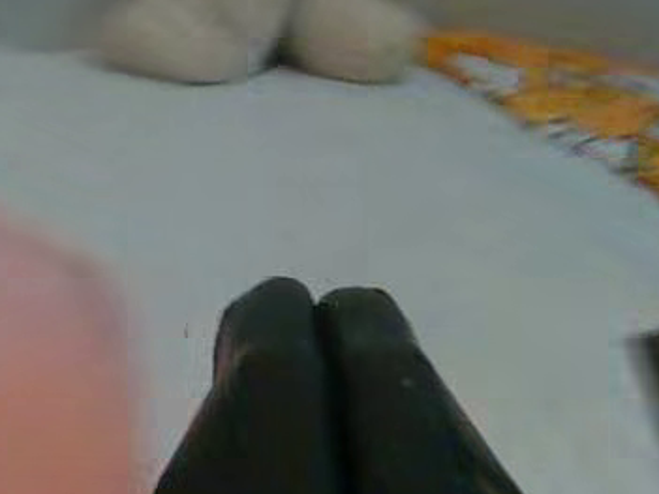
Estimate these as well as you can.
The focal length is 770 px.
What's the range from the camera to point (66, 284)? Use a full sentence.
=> Looking through the camera, point (66, 284) is about 0.315 m away.
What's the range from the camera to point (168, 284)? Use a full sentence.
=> Looking through the camera, point (168, 284) is about 0.532 m away.
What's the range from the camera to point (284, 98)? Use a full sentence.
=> Looking through the camera, point (284, 98) is about 0.988 m away.
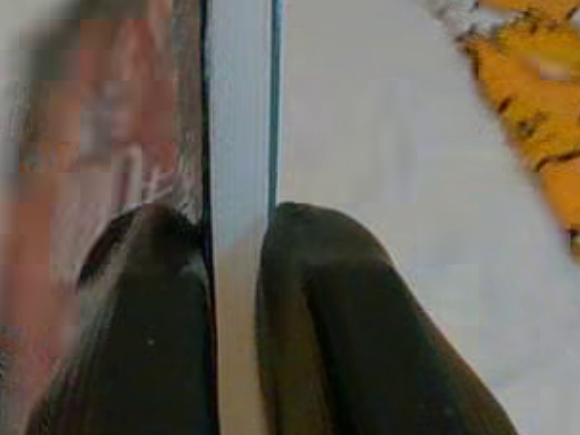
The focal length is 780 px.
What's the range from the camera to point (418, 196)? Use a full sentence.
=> Looking through the camera, point (418, 196) is about 0.503 m away.
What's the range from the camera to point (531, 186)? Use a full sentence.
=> Looking through the camera, point (531, 186) is about 0.544 m away.
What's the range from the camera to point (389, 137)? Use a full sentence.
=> Looking through the camera, point (389, 137) is about 0.563 m away.
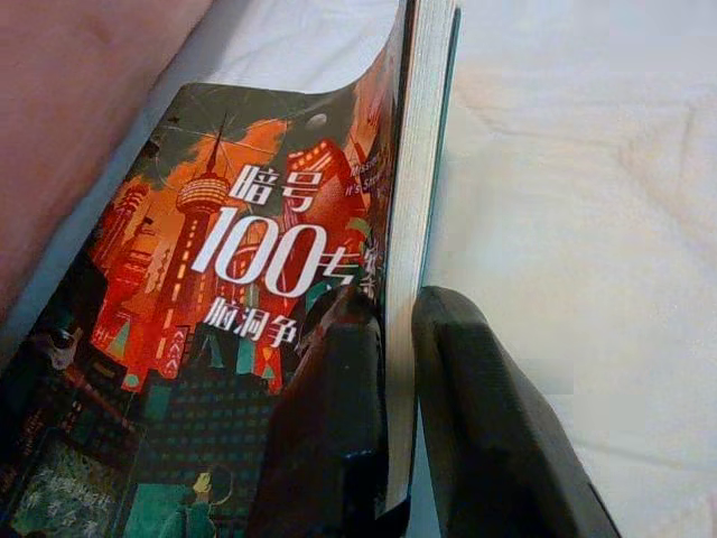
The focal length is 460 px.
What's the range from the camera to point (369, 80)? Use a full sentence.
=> Looking through the camera, point (369, 80) is about 0.168 m away.
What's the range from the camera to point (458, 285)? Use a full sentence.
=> Looking through the camera, point (458, 285) is about 0.132 m away.
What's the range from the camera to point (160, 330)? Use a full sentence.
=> Looking through the camera, point (160, 330) is about 0.142 m away.
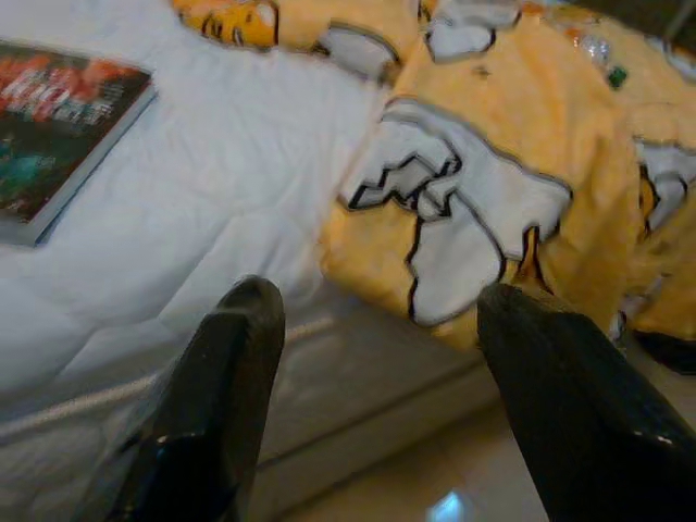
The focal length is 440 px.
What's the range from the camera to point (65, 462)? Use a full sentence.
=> Looking through the camera, point (65, 462) is about 0.373 m away.
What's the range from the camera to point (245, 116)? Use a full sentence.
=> Looking through the camera, point (245, 116) is about 0.424 m away.
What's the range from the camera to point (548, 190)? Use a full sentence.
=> Looking through the camera, point (548, 190) is about 0.442 m away.
